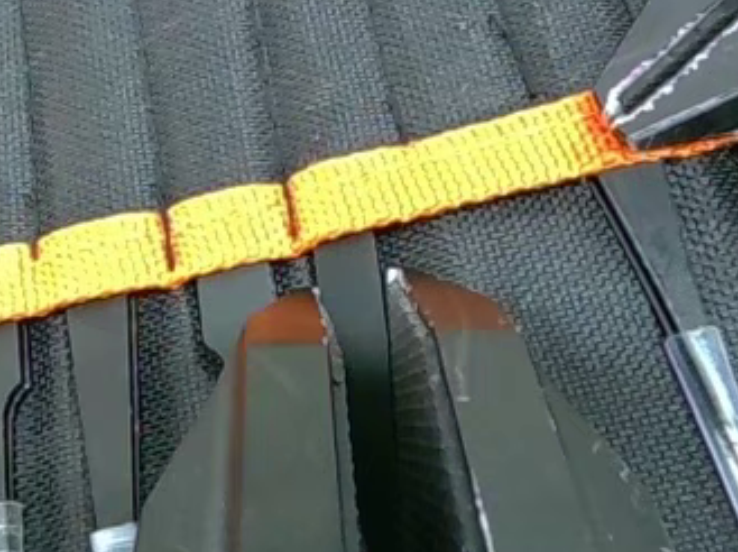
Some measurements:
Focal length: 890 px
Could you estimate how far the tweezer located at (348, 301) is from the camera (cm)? It's 10.2 centimeters away.
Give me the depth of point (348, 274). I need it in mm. The camera is 103 millimeters from point (348, 274).
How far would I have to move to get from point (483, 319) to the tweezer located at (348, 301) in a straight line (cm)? roughly 2.3 centimeters
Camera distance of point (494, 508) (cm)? Depth: 6.4 centimeters.
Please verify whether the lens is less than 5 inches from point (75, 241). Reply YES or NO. YES
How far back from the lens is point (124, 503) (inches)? It's roughly 3.7 inches from the lens.
